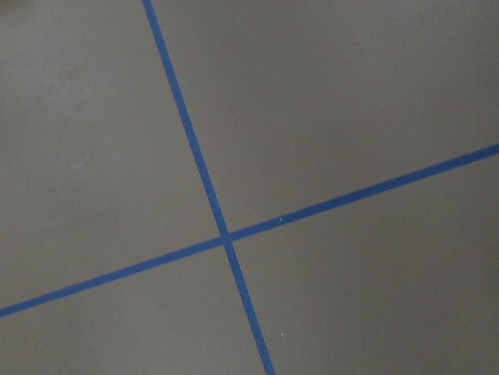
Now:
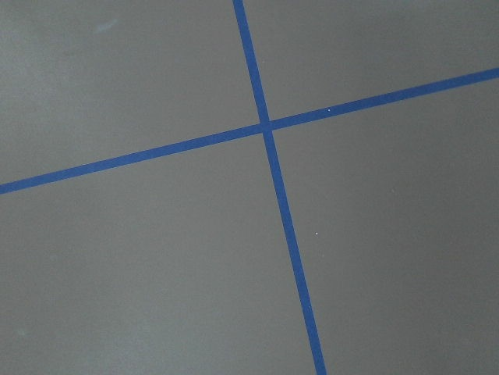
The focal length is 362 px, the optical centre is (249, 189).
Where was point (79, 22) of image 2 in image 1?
[58, 161]
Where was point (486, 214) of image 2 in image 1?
[444, 306]
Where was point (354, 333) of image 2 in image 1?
out of view
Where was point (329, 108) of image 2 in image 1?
[281, 217]
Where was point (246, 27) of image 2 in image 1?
[200, 151]
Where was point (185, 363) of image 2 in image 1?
out of view
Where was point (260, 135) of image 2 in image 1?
[222, 247]
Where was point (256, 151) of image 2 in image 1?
[219, 262]
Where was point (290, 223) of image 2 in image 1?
[257, 327]
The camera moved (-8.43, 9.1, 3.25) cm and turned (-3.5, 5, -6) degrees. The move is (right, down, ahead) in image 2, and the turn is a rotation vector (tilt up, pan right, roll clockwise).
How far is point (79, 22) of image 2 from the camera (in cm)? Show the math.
Match in image 1: (58, 161)
Lens distortion: small
Corrected for the turn = (58, 161) rotated by (3.5, -5, 6) degrees = (19, 114)
Parallax in y = 114 - 22 = 92 px
Pixels from centre = 114 - 189 = -75 px
Depth = (focal length * move down - pixels from centre * move ahead) / parallax = (362 * 9.1 - (-75) * 3.25) / 92 = (3294.2 - (-243.75)) / 92 = 3537.95 / 92 = 38.5 cm
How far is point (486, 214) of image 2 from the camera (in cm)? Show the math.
Match in image 1: (444, 306)
Lens distortion: small
Corrected for the turn = (444, 306) rotated by (3.5, -5, 6) degrees = (391, 295)
Parallax in x = 391 - 486 = -95 px
Pixels from centre = 391 - 249 = 142 px
Depth = (focal length * move right - pixels from centre * move ahead) / parallax = (362 * (-8.43) - 142 * 3.25) / (-95) = (-3051.66 - 461.5) / (-95) = -3513.16 / (-95) = 37.0 cm
